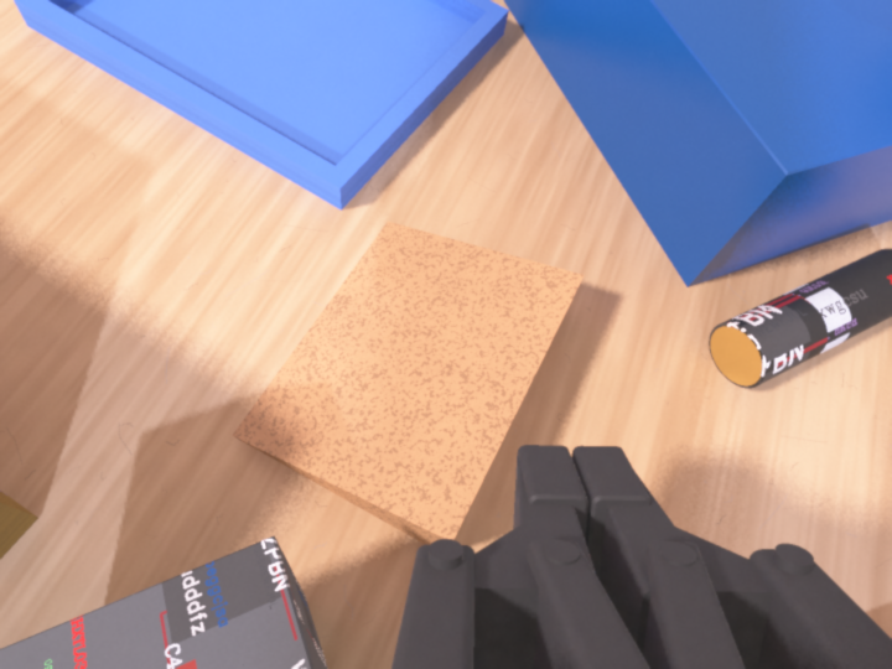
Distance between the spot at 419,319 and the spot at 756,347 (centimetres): 9.6
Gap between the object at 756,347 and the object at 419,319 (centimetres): 4.4
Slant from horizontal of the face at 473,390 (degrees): 18
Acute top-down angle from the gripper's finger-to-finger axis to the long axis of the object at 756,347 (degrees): 28
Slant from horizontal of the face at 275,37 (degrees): 0
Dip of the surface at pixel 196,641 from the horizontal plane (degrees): 14
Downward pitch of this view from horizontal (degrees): 62
